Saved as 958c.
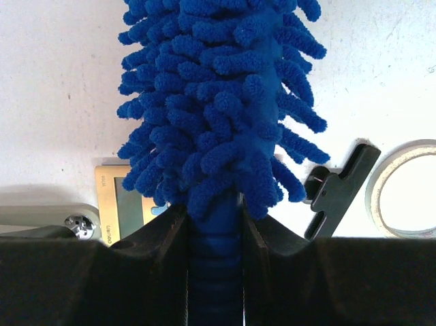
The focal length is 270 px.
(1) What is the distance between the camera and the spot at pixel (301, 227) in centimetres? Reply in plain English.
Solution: Roughly 24.4 centimeters from the viewpoint.
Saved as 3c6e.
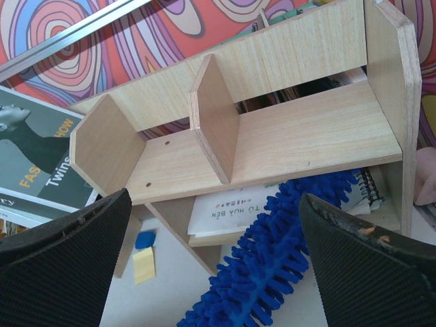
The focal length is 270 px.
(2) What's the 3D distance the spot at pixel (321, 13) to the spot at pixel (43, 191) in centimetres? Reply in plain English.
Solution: 41.2 centimeters
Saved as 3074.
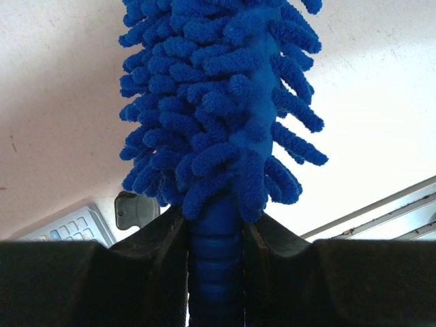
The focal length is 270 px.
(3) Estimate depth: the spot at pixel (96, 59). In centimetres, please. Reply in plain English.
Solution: 26.4 centimeters or so.
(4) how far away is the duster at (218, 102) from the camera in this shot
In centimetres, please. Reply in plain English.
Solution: Estimated at 9.7 centimeters.
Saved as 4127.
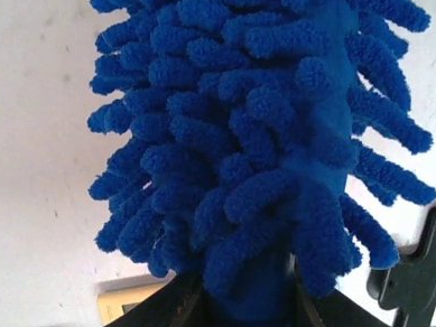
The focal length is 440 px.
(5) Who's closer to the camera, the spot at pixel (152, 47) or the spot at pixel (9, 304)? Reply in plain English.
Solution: Pretty sure it's the spot at pixel (152, 47).
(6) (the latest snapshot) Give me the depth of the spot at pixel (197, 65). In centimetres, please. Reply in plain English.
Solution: Close to 11.1 centimeters.
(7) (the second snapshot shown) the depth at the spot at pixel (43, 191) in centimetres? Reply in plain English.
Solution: I'd estimate 36.0 centimeters.
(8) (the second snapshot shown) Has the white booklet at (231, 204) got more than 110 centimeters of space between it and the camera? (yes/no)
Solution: No.
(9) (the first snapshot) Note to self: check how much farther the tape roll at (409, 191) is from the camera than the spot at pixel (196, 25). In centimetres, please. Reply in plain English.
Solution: About 13.0 centimeters.
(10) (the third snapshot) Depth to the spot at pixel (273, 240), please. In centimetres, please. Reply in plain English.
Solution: 8.0 centimeters, roughly.
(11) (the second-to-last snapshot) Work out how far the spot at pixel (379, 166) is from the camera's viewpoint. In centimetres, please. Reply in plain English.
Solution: Roughly 27.3 centimeters.
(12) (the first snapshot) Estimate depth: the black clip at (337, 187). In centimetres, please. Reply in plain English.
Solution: Roughly 22.3 centimeters from the viewpoint.
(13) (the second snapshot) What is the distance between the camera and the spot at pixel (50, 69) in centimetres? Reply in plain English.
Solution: It's roughly 69.3 centimeters from the lens.
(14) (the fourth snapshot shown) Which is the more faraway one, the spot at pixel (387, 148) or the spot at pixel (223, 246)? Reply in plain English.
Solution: It's the spot at pixel (387, 148).
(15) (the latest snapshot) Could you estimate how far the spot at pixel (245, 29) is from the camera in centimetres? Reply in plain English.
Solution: I'd say 10.6 centimeters.
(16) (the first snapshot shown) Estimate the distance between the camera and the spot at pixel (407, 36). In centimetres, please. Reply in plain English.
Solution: Roughly 20.8 centimeters from the viewpoint.
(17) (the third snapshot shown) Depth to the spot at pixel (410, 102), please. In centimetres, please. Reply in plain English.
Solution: 26.4 centimeters from the camera.
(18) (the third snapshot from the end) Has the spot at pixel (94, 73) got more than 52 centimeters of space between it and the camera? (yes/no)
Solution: Yes.
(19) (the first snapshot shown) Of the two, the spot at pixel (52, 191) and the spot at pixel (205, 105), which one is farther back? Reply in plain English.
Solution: It's the spot at pixel (52, 191).
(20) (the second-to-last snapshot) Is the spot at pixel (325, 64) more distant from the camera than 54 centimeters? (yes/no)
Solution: No.
